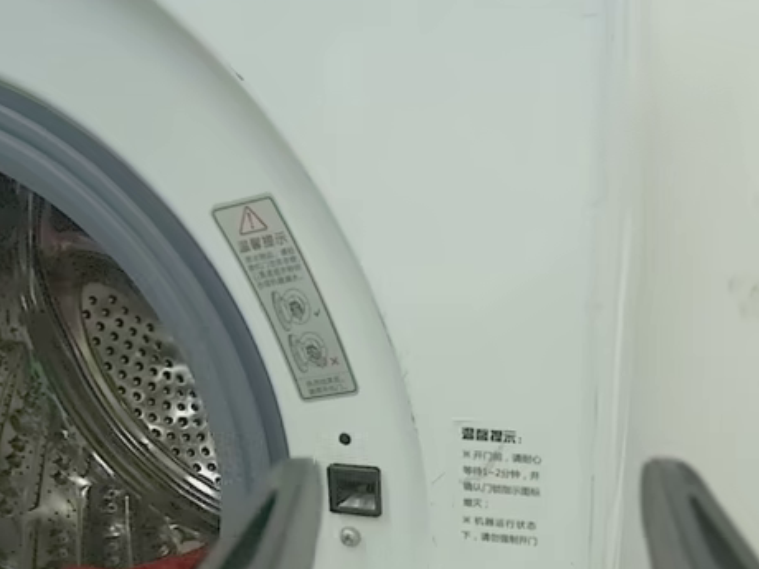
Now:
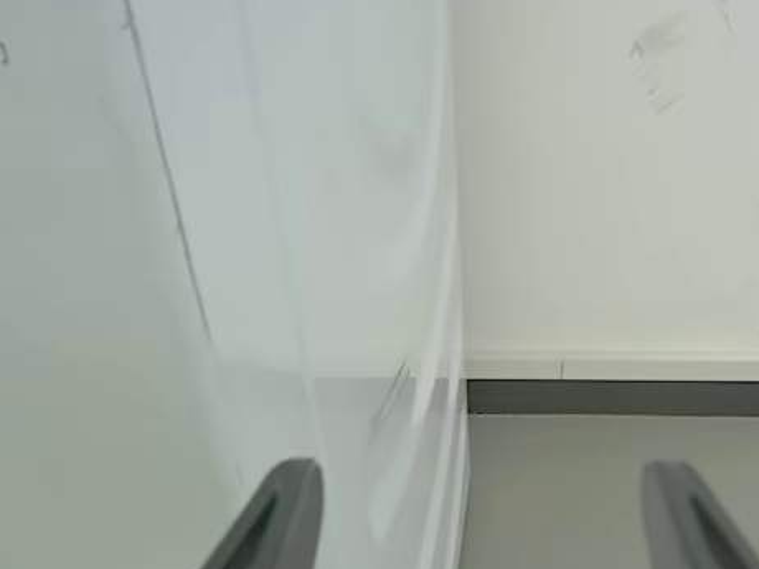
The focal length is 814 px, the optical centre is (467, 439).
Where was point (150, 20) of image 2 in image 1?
[595, 529]
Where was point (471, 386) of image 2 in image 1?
out of view
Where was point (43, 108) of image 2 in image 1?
[545, 562]
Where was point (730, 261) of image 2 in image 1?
out of view
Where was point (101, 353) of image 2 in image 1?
out of view
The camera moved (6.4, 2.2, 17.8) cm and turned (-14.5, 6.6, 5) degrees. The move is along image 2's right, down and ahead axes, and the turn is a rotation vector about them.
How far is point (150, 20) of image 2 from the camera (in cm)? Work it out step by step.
Match in image 1: (595, 529)
Lens distortion: small
Without the rotation = (595, 529) rotated by (14.5, -6.6, -5) degrees = (499, 315)
Shift in x = 499 − 150 = 349 px
Pixels from centre = 499 − 467 = 32 px
Depth = (focal length × move right − pixels from centre × move ahead) ÷ shift = (814 × 6.4 − 32 × 17.8) ÷ 349 = (5209.6 − 569.6) ÷ 349 = 4640 ÷ 349 = 13.3 cm
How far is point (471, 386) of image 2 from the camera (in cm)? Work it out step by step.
Match in image 1: out of view, so can't triangulate
Depth ≈ 86.8 cm
